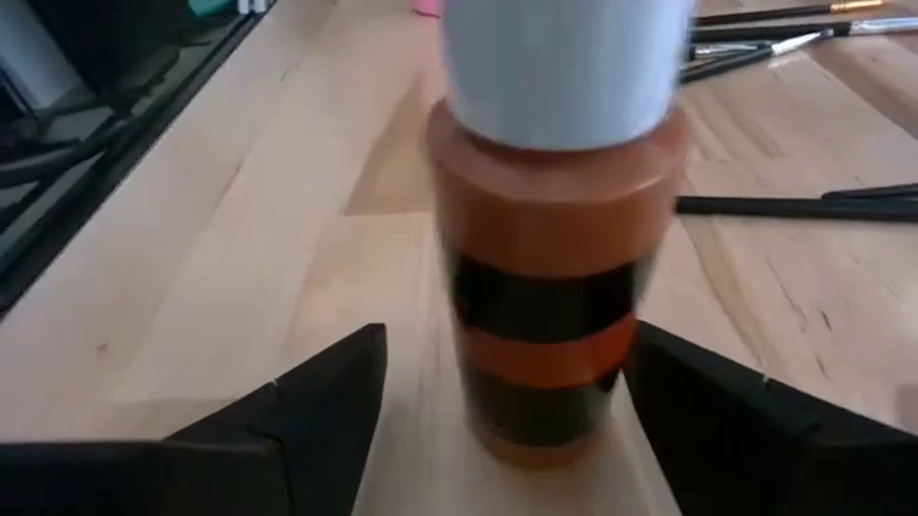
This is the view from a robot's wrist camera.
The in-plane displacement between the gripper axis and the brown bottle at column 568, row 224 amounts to 0 cm right and 4 cm up.
